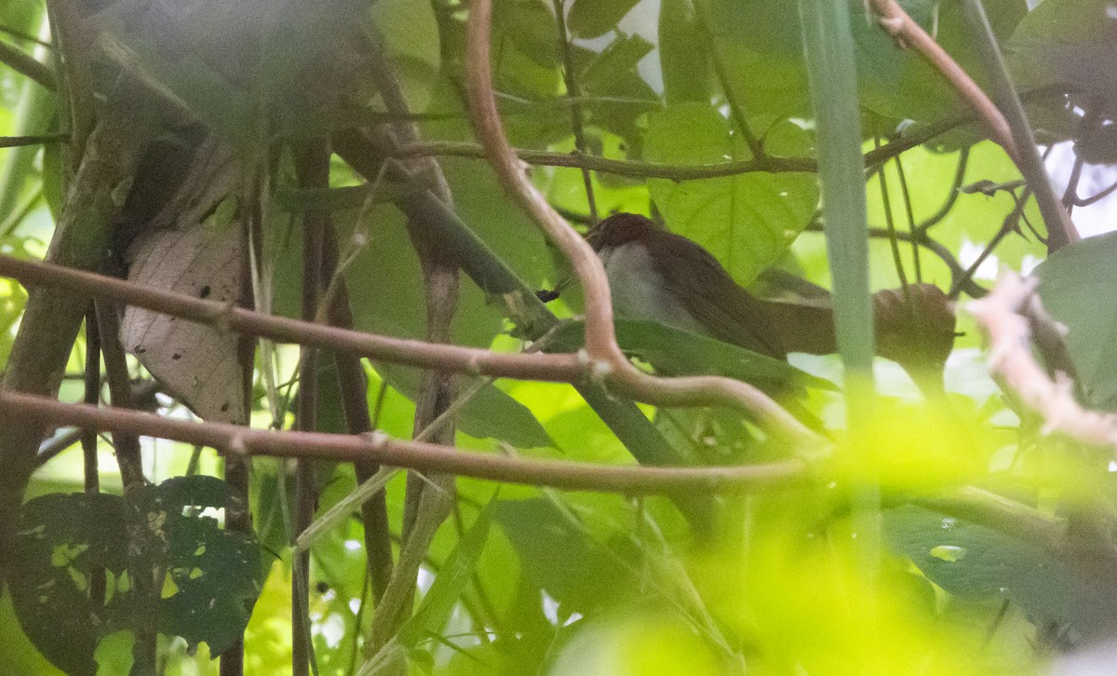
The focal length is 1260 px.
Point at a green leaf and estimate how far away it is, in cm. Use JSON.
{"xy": [692, 354], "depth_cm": 46.0}
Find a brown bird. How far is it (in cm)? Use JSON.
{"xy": [678, 285], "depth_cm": 60.3}
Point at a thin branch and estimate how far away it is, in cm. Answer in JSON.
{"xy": [613, 163], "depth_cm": 55.5}
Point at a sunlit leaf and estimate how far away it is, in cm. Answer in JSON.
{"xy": [728, 201], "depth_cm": 59.1}
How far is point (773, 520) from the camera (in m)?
0.430
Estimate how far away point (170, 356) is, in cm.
49.0
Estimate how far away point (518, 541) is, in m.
0.522
